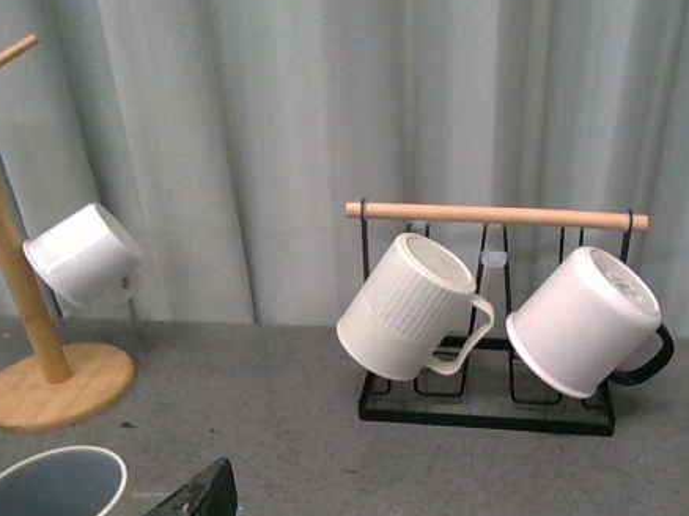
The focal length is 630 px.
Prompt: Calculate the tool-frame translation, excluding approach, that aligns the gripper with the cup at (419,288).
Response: Left: 17 mm / down: 136 mm

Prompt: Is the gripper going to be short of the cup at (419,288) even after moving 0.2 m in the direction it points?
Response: Yes

